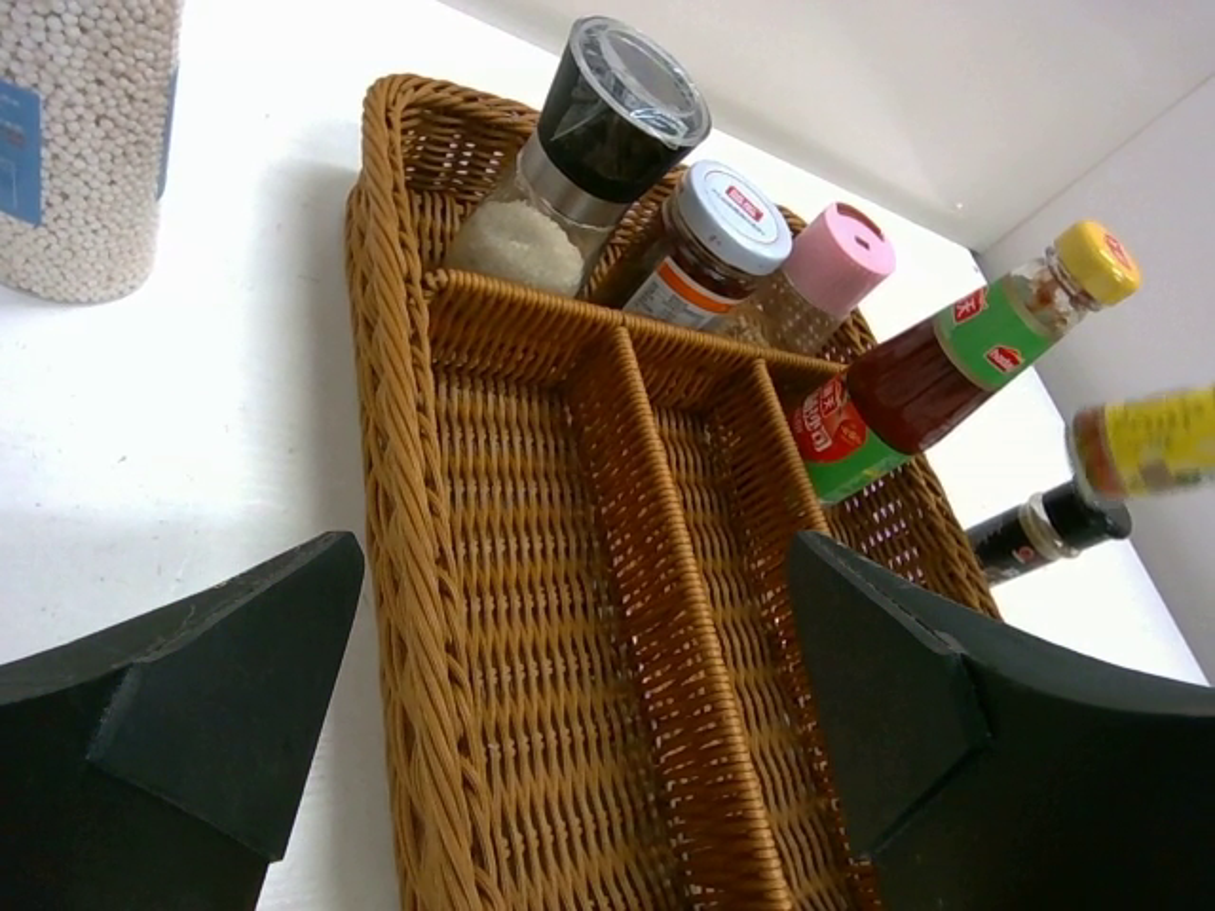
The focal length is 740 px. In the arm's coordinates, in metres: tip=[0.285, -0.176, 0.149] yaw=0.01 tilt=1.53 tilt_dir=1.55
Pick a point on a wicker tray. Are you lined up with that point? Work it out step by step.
Wicker tray: pixel (589, 488)
Going straight down, the gripper lands at: (432, 669)
Offset right in the image ≈ 0.076 m
Offset up in the image ≈ 0.113 m
Image right, in the arm's axes = (cos(yaw), sin(yaw)) = (cos(0.01), sin(0.01)) = (1.000, 0.010)
Image up, in the arm's axes = (-sin(yaw), cos(yaw)) = (-0.010, 1.000)
Move = offset right * image right + offset up * image up = 0.076 * (1.000, 0.010) + 0.113 * (-0.010, 1.000) = (0.075, 0.114) m
Target = tip + move = (0.285, -0.176) + (0.075, 0.114) = (0.360, -0.062) m
Distance to move = sqrt(0.075^2 + 0.114^2) = 0.136 m
Lined up (within 0.02 m)? 0.136 >= 0.02, so no
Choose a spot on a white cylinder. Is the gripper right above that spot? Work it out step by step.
White cylinder: pixel (86, 65)
Going straight down, the gripper lands at: (432, 669)
Offset right in the image ≈ -0.130 m
Offset up in the image ≈ 0.125 m
Image right, in the arm's axes = (cos(yaw), sin(yaw)) = (cos(0.01), sin(0.01)) = (1.000, 0.010)
Image up, in the arm's axes = (-sin(yaw), cos(yaw)) = (-0.010, 1.000)
Move = offset right * image right + offset up * image up = -0.130 * (1.000, 0.010) + 0.125 * (-0.010, 1.000) = (-0.131, 0.124) m
Target = tip + move = (0.285, -0.176) + (-0.131, 0.124) = (0.154, -0.052) m
Distance to move = sqrt((-0.131)^2 + 0.124^2) = 0.180 m
Lined up (within 0.02 m)? 0.180 >= 0.02, so no
